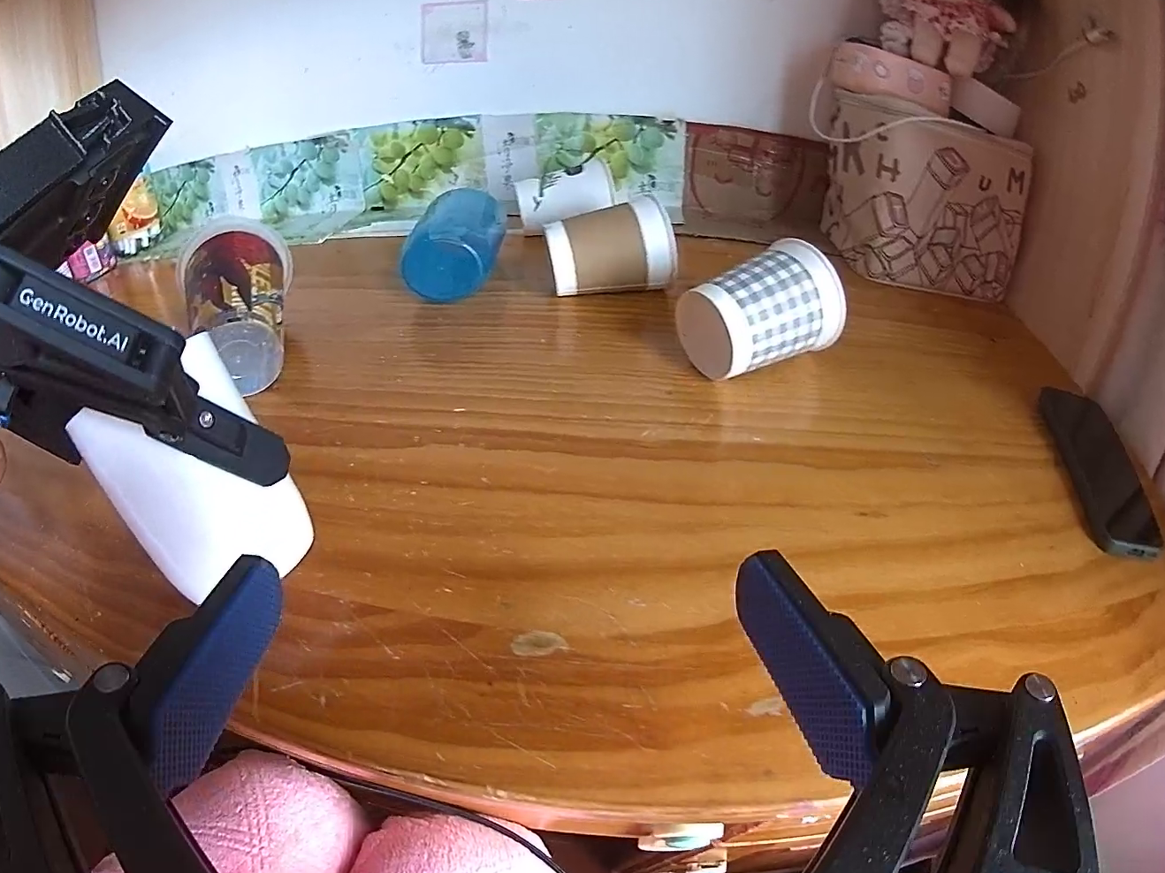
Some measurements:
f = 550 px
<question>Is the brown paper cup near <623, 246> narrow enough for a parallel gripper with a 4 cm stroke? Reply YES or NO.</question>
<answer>NO</answer>
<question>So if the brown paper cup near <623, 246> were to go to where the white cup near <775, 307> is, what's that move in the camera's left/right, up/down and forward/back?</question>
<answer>right by 6.5 cm, down by 5.3 cm and back by 8.6 cm</answer>
